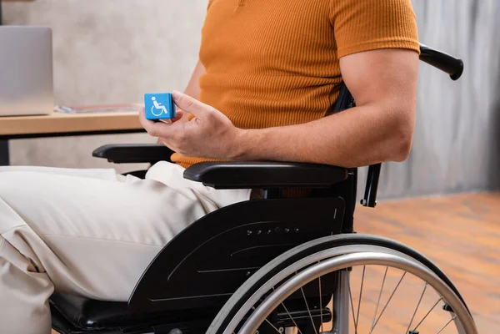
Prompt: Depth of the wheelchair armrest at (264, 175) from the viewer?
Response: Roughly 190.3 centimetres

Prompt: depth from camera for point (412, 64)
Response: Roughly 200.5 centimetres

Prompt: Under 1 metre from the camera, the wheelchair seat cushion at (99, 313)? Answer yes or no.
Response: No

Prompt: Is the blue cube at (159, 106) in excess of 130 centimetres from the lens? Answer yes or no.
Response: Yes

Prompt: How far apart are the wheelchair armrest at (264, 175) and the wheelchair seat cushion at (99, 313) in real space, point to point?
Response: Roughly 39.8 centimetres

